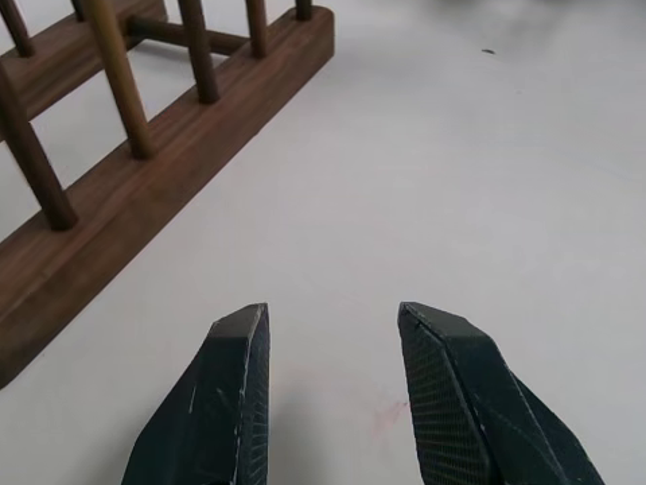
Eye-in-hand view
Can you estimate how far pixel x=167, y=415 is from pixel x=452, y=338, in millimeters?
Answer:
about 42 mm
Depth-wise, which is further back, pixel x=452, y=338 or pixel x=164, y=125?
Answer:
pixel x=164, y=125
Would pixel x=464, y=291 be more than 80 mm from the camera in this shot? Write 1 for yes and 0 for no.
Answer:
1
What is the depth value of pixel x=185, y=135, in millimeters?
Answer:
about 187 mm
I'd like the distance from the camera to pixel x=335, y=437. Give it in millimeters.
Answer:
about 127 mm
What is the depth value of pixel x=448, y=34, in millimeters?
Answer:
about 269 mm
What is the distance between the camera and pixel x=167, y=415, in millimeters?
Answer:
about 66 mm
